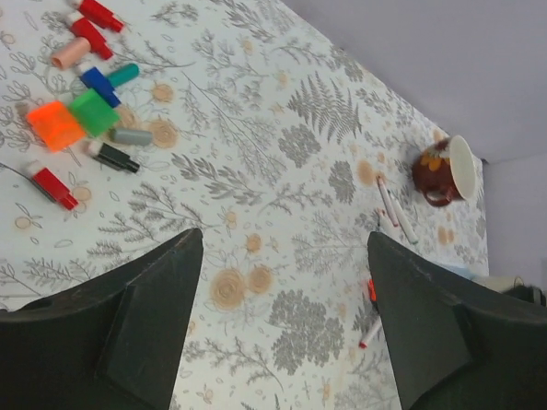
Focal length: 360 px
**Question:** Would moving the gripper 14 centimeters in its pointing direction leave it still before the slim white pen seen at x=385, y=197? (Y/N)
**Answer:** Y

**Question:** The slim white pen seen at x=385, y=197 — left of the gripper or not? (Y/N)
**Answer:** N

